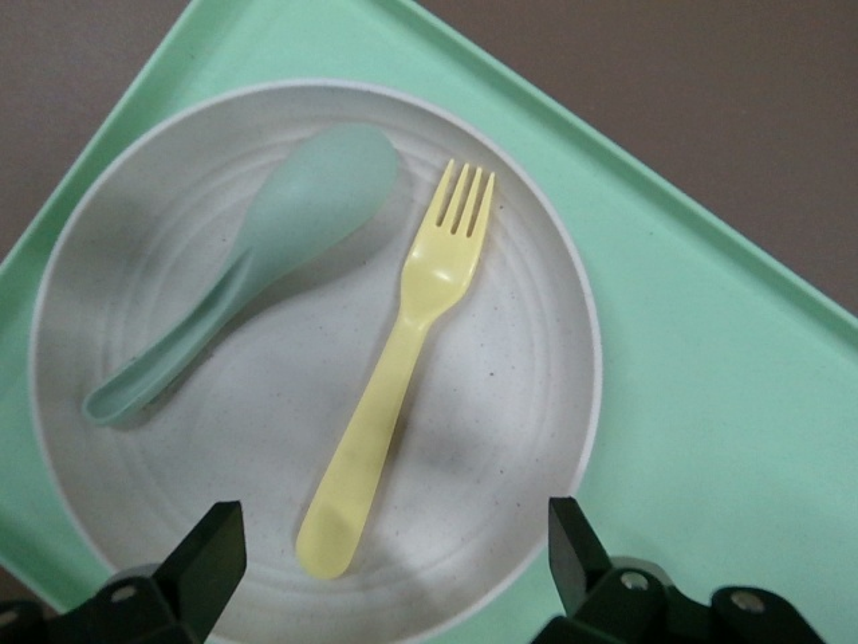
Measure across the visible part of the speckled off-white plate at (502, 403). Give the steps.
Real span ~ 19.7 cm
Edge pixels: (31, 365), (599, 358)
Span in the image = sqrt((599 - 31)**2 + (365 - 358)**2) = 568 px
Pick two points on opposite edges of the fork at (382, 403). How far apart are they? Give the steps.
Real span ~ 15.9 cm
Edge pixels: (312, 574), (480, 167)
Span in the image = sqrt((480 - 312)**2 + (574 - 167)**2) = 440 px
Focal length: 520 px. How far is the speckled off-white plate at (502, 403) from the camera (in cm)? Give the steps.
Depth = focal length * real span / span in the image = 520 * 19.7 / 568 = 18.0 cm
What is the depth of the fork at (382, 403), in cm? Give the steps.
Depth = focal length * real span / span in the image = 520 * 15.9 / 440 = 18.8 cm
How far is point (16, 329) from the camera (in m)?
0.208
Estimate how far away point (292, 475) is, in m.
0.197
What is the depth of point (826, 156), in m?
0.195
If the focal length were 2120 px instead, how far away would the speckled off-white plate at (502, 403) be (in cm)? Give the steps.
Depth = focal length * real span / span in the image = 2120 * 19.7 / 568 = 73.5 cm
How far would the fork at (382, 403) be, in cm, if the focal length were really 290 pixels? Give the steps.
Depth = focal length * real span / span in the image = 290 * 15.9 / 440 = 10.5 cm
